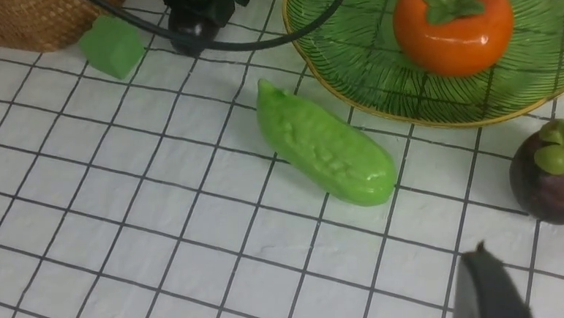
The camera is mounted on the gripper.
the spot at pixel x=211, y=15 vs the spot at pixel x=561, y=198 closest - the spot at pixel x=561, y=198
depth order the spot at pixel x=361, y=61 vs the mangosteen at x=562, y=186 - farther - the spot at pixel x=361, y=61
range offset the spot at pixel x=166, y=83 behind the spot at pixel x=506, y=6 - 76 millimeters
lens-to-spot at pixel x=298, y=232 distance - 477 millimeters
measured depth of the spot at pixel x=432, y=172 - 484 millimeters
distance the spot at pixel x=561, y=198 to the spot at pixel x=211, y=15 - 276 millimeters
